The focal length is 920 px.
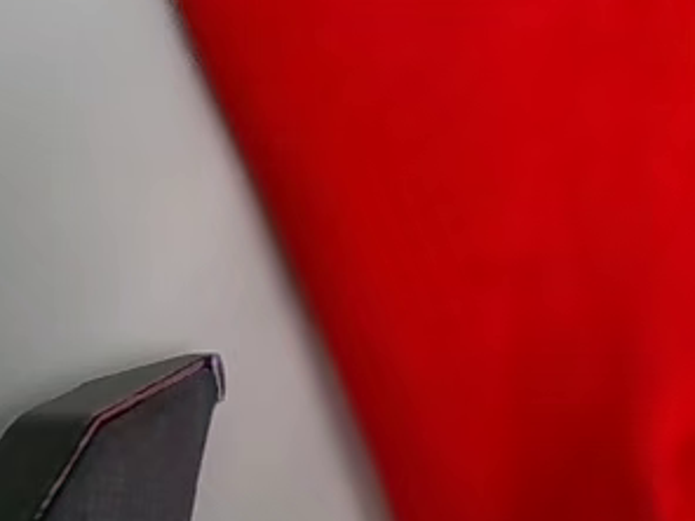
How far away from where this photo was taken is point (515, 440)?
0.121m

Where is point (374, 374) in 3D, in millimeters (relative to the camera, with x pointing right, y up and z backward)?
(4, -14, -118)

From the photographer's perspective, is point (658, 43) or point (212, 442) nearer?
point (212, 442)

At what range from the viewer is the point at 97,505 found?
7.4 centimetres

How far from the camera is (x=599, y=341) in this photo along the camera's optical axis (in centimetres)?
13.1

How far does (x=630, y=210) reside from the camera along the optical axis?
0.142 m

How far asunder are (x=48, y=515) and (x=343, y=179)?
66 mm

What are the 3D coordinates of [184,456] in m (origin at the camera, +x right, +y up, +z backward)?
(-0.016, -0.019, -0.093)

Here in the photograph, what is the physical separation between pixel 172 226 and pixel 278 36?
3.0 centimetres

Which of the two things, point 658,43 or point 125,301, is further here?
point 658,43

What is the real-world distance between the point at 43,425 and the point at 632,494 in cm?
7.9

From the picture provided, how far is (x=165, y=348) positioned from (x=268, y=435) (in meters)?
0.016

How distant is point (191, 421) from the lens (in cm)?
9.5

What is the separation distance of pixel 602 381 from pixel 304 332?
0.044 meters

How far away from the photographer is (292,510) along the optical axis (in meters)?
0.111

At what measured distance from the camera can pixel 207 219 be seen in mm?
119

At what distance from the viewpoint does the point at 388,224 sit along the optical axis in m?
0.123

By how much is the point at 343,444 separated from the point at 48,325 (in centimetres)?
3.7

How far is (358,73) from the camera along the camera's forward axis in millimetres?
128

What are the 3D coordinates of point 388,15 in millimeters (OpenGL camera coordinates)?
(6, 35, -132)
